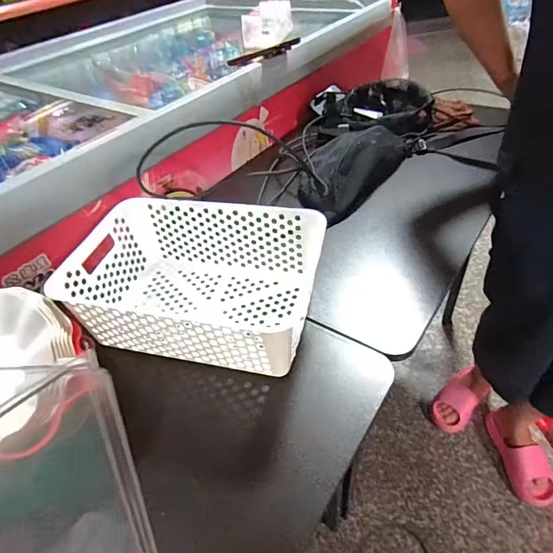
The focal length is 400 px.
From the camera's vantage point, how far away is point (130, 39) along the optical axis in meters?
1.38

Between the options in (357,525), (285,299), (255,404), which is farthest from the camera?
(357,525)

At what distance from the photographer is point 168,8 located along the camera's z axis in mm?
1521

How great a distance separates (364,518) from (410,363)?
1.616 ft

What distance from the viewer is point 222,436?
0.44 metres

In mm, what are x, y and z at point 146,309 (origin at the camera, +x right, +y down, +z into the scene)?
(-190, 48, 581)

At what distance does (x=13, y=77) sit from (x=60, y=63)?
17.8 centimetres

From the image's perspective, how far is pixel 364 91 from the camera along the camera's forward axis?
0.96 metres

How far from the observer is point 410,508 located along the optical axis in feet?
3.32

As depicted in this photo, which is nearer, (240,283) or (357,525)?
(240,283)

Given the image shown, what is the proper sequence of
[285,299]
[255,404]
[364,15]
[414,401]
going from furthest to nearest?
1. [414,401]
2. [364,15]
3. [285,299]
4. [255,404]

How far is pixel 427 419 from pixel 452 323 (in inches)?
14.71

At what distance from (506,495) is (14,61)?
5.728ft

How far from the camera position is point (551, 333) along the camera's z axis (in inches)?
29.93

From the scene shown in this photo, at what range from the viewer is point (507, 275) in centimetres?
75.5

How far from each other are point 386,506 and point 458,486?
0.665 feet

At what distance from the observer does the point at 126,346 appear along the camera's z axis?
0.52 m

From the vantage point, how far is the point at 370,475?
107.9cm

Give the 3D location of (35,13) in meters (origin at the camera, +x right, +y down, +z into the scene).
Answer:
(-1.103, -1.208, 1.827)

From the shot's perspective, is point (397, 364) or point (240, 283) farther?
point (397, 364)

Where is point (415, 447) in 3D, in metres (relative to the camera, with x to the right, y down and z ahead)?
(0.392, 0.483, 1.127)

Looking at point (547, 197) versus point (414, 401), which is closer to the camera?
point (547, 197)

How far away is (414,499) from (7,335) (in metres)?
1.01
